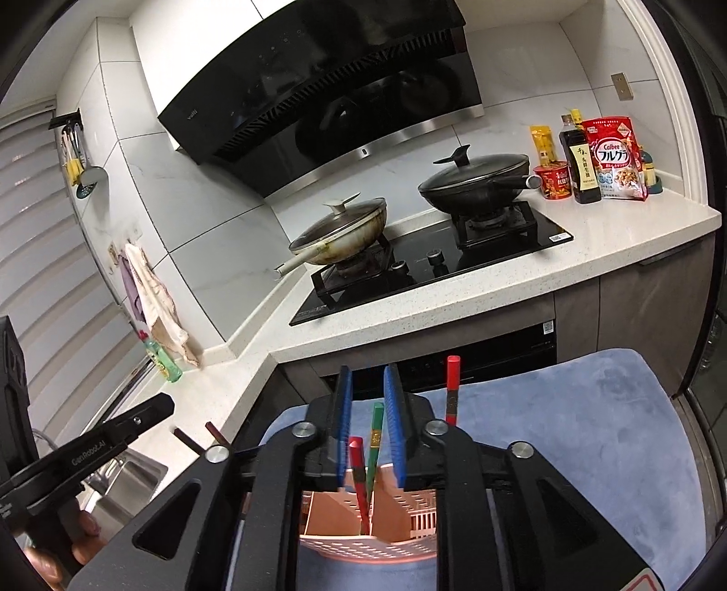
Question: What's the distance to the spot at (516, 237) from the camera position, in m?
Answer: 0.606 meters or so.

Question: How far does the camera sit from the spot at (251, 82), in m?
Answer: The spot at (251, 82) sits about 0.529 meters away.

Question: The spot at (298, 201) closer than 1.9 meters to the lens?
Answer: yes

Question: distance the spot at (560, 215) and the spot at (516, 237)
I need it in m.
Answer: Around 0.189 meters, point to point.

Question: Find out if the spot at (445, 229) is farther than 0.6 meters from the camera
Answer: yes

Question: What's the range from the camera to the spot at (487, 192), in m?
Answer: Looks like 0.563 meters.

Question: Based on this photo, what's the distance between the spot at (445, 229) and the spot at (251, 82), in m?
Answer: 0.747 meters

